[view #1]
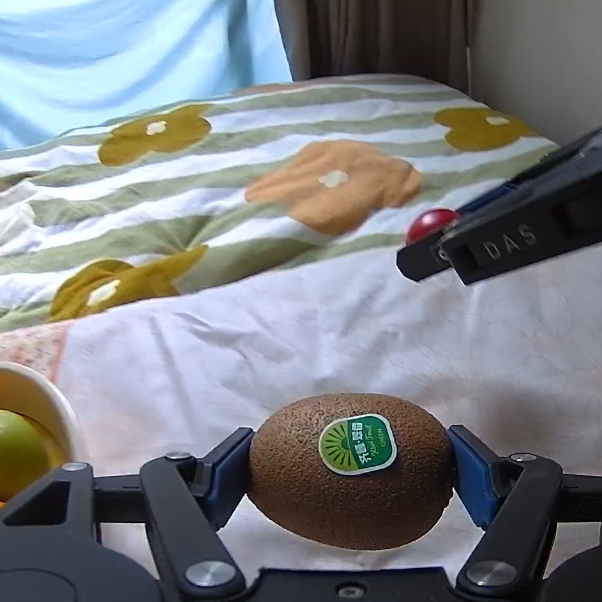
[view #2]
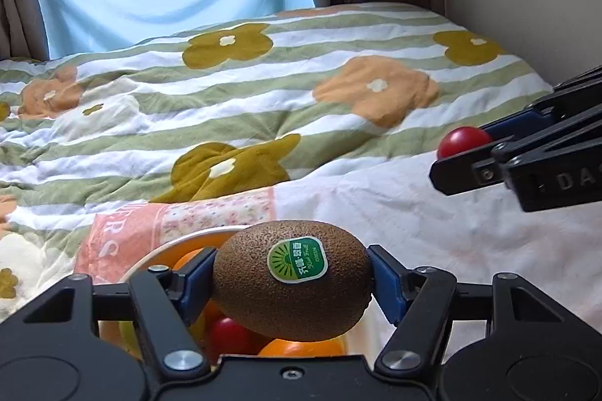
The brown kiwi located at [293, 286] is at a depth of 0.12 m.
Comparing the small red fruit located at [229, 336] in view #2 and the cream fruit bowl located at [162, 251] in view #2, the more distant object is the cream fruit bowl.
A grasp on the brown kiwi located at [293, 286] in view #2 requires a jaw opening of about 0.06 m.
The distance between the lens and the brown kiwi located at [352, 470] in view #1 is 0.12 m.
